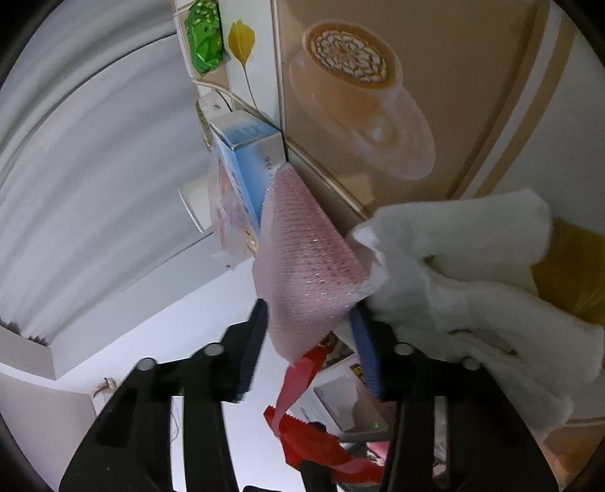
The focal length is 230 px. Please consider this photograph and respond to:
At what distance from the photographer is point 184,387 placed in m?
0.060

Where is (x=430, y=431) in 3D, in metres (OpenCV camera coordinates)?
(0.034, 0.050, 0.042)

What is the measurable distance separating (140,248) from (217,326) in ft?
2.253

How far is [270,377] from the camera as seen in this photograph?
1231mm

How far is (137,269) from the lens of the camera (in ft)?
3.720

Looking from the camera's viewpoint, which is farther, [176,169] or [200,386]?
[176,169]

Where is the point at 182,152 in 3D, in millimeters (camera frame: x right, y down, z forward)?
(-578, -445, 887)

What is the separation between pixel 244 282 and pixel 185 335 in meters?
0.512

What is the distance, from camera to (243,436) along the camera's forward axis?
1.007 m

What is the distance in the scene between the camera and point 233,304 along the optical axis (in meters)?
1.394

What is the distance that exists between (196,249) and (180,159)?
1.892ft

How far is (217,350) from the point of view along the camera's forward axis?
79mm

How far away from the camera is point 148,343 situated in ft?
3.519

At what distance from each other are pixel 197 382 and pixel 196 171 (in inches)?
45.71

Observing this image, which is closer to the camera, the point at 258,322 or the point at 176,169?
the point at 258,322

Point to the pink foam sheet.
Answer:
[306,265]

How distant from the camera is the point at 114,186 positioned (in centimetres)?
75.1
